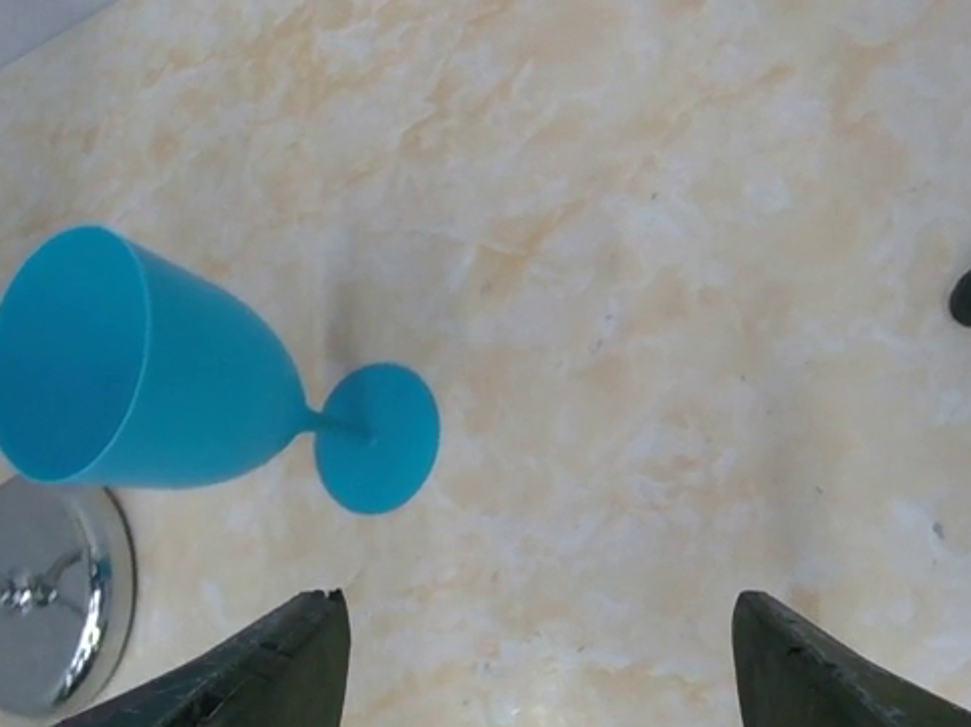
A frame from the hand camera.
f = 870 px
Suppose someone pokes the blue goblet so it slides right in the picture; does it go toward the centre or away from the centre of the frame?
toward the centre

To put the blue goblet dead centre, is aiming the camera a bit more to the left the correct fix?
yes

